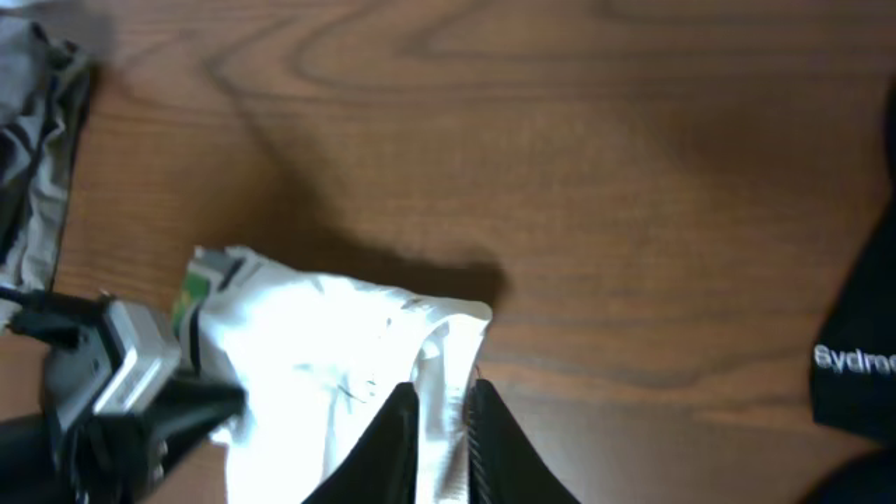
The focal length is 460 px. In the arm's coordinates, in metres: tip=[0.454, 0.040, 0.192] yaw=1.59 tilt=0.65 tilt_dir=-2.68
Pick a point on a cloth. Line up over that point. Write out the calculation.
Cloth: pixel (318, 338)
Going straight down, the gripper lands at: (544, 353)
Offset right in the picture ~ -0.136 m
Offset up in the picture ~ 0.009 m
Picture right, in the arm's axes = (cos(yaw), sin(yaw)) = (cos(1.59), sin(1.59)) = (-0.019, 1.000)
Picture up, in the arm's axes = (-sin(yaw), cos(yaw)) = (-1.000, -0.019)
Move = offset right * picture right + offset up * picture up = -0.136 * (-0.019, 1.000) + 0.009 * (-1.000, -0.019) = (-0.006, -0.136) m
Target = tip + move = (0.454, 0.040) + (-0.006, -0.136) = (0.448, -0.096) m
Distance to move = sqrt((-0.006)**2 + (-0.136)**2) = 0.136 m
Lined up already (within 0.02 m)? 0.136 >= 0.02, so no
